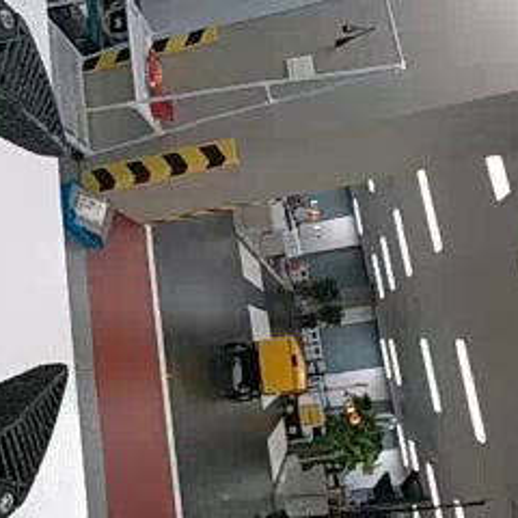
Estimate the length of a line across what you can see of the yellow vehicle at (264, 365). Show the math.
Actual size ≈ 51.3 cm
Endpoints: (261, 341), (268, 393)
Size in the image = √((268 − 261)² + (393 − 341)²) = 52 px
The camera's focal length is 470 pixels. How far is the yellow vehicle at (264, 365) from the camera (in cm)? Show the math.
Depth = focal length × actual size ÷ size in the image = 470 × 51.3 ÷ 52 = 463.7 cm
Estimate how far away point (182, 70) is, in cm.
233.2
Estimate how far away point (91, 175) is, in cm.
233.2
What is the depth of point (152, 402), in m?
2.812
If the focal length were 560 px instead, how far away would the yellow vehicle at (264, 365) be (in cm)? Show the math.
Depth = focal length × actual size ÷ size in the image = 560 × 51.3 ÷ 52 = 552.5 cm
